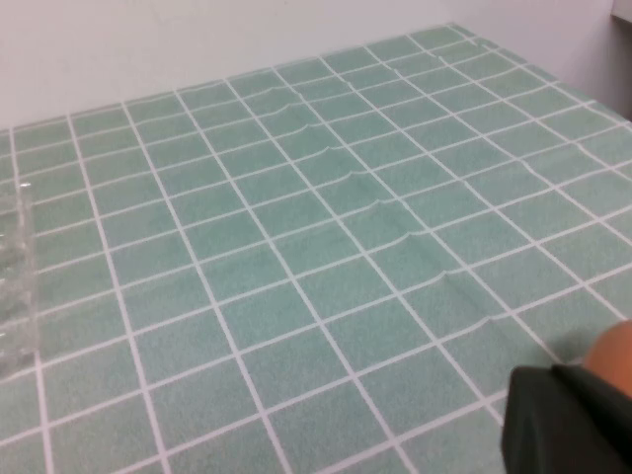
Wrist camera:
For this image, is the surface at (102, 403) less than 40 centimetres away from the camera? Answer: Yes.
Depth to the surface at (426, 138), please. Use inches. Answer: Approx. 17.6 inches.
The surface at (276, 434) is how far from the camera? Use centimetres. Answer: Approx. 26.6 centimetres.
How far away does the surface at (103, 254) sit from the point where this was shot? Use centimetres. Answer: Approx. 35.8 centimetres.
